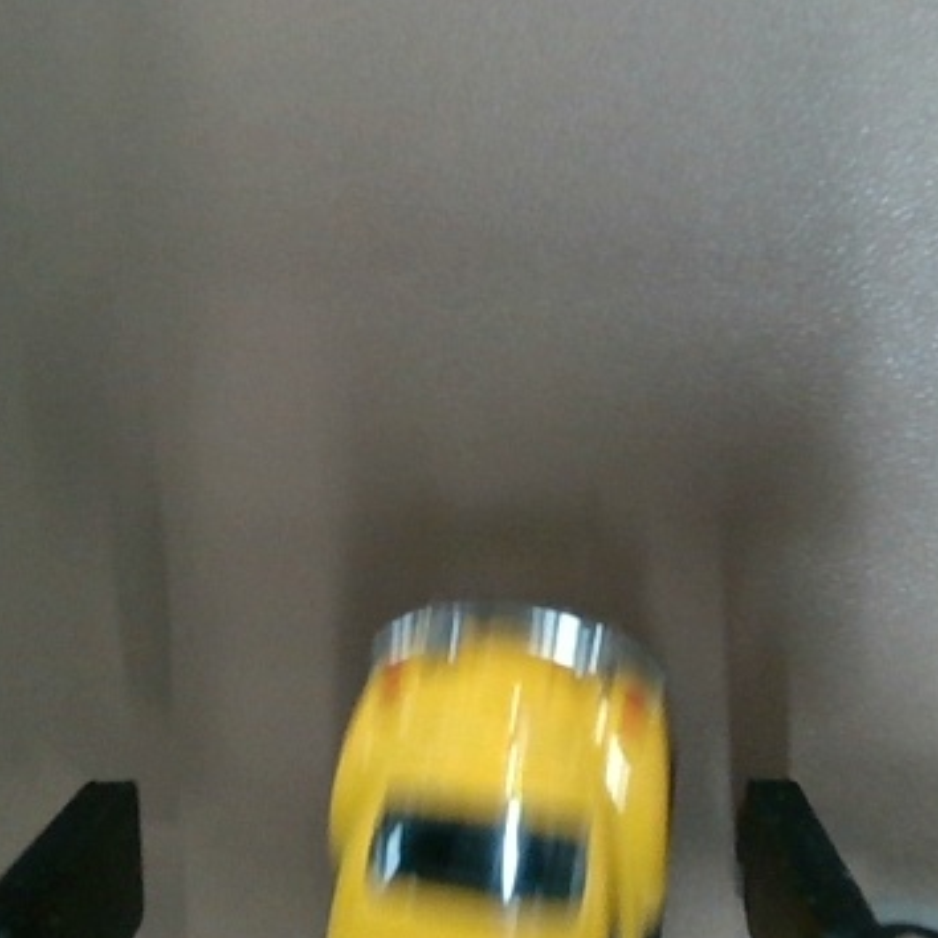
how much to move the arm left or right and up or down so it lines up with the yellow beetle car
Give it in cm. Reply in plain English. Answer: Jog 1.0 centimetres to the right and 2.4 centimetres up.
